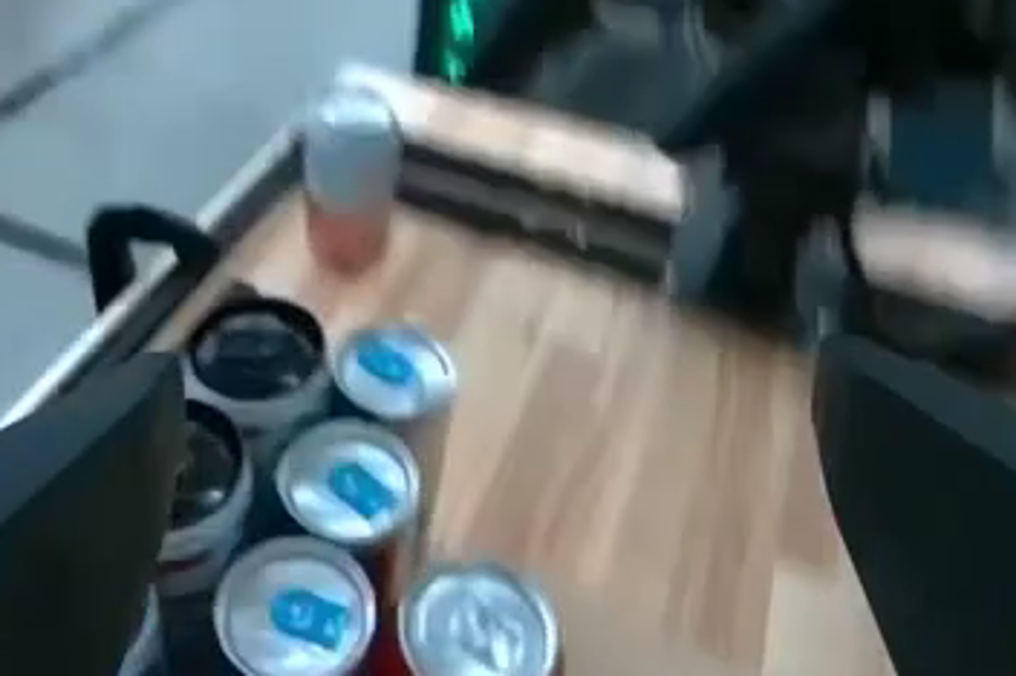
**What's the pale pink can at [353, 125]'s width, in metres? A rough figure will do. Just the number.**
0.07

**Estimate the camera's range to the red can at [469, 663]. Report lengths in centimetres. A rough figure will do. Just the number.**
31

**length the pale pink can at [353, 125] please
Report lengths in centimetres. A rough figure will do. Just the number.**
14

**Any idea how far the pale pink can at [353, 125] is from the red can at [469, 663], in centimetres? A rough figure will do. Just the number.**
40

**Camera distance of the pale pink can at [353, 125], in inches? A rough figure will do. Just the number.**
25

